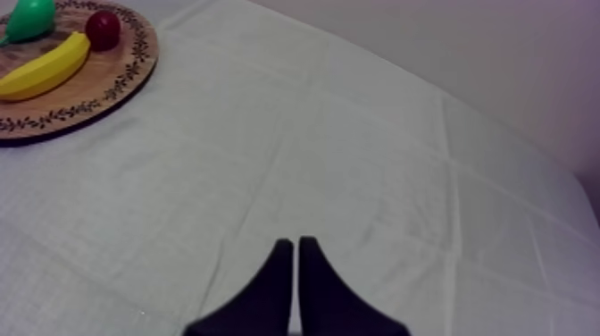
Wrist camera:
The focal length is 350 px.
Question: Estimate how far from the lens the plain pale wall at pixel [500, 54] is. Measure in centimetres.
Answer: Its depth is about 53.3 cm.

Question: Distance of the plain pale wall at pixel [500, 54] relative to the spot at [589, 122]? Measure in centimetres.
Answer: It's about 26.4 cm.

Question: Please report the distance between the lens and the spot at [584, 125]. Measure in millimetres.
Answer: 552 mm, roughly.

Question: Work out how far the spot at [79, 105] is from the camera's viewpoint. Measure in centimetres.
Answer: Roughly 33.6 cm from the viewpoint.

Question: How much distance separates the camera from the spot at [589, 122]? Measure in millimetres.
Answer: Approximately 547 mm.

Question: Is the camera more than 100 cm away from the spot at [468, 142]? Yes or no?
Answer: No.

